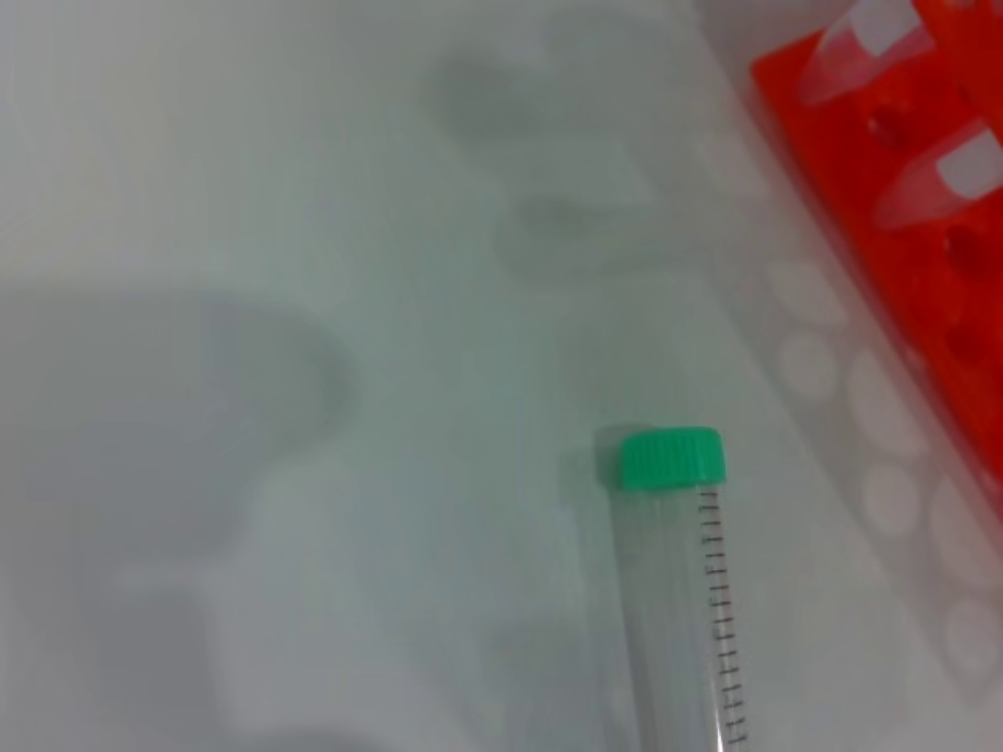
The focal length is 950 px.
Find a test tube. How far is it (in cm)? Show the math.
Position in the image: (666, 505)
Edges: (623, 597), (729, 588)
Span in the image = sqrt((729 - 623)**2 + (597 - 588)**2) = 106 px
Real span ~ 2.2 cm
Depth = focal length * real span / span in the image = 950 * 2.2 / 106 = 19.7 cm
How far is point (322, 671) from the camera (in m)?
0.163
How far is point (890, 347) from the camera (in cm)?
22.4
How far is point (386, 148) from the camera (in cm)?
19.3
